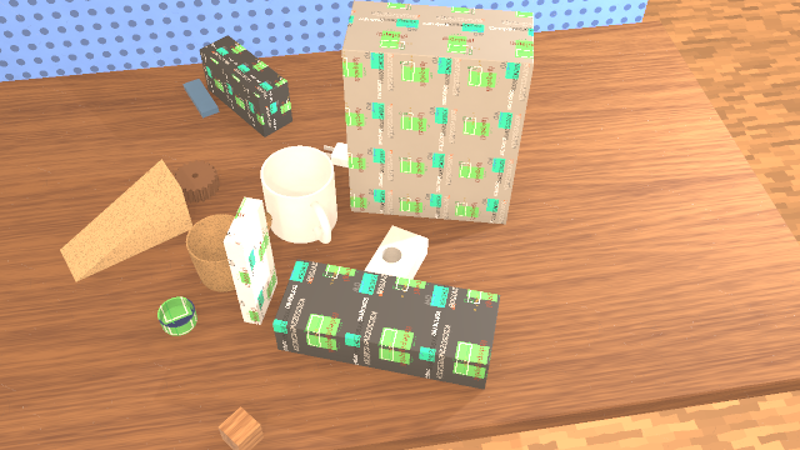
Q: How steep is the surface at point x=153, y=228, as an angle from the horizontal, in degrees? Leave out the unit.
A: 90
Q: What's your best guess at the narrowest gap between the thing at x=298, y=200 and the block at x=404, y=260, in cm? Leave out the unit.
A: 5
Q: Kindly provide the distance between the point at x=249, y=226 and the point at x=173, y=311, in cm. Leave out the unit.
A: 18
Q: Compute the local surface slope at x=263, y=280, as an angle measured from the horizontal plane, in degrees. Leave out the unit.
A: 90
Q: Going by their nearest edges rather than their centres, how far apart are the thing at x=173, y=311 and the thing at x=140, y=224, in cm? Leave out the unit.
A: 10
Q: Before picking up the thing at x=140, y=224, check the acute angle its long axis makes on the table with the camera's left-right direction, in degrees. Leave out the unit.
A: 34
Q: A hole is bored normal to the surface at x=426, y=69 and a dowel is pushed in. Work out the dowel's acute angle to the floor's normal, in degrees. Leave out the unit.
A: 90
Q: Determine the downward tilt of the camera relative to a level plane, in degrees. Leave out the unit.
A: 50
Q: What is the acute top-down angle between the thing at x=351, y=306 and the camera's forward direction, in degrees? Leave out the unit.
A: 79
